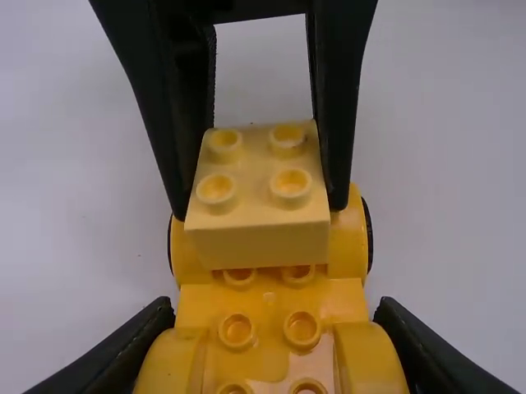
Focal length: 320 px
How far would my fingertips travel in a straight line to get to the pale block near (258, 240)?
0.031 meters, roughly.
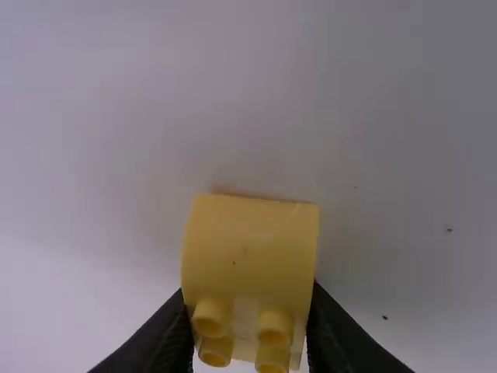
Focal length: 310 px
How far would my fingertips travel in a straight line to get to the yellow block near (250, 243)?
0.030 meters, roughly.
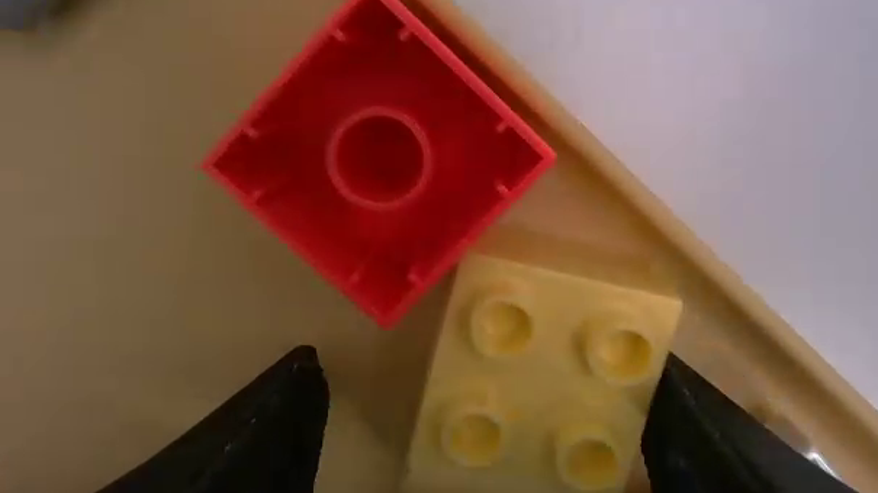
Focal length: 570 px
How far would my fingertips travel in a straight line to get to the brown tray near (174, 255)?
0.056 meters, roughly.
